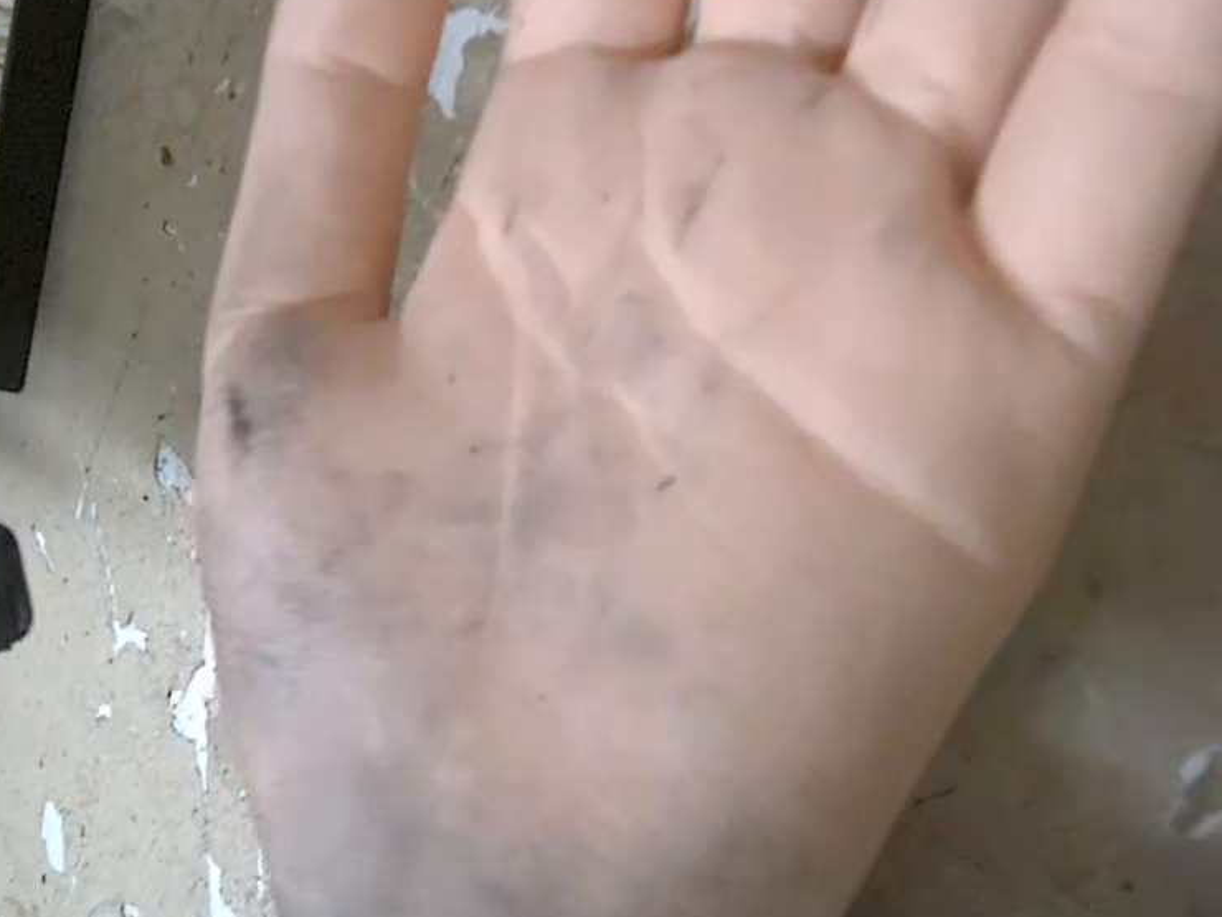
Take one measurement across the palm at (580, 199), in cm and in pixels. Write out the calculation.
True size ≈ 8.9 cm
Endpoints: (270, 64), (1099, 426)
Size in pixels = √((1099 − 270)² + (426 − 64)²) = 905 px
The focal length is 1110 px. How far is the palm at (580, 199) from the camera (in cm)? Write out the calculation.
Distance from the camera = focal length × true size / size in pixels = 1110 × 8.9 / 905 = 10.9 cm
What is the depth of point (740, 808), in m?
0.098
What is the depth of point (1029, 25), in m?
0.097
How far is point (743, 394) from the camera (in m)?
0.098
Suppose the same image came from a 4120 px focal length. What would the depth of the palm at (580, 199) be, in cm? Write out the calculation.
Distance from the camera = focal length × true size / size in pixels = 4120 × 8.9 / 905 = 40.5 cm
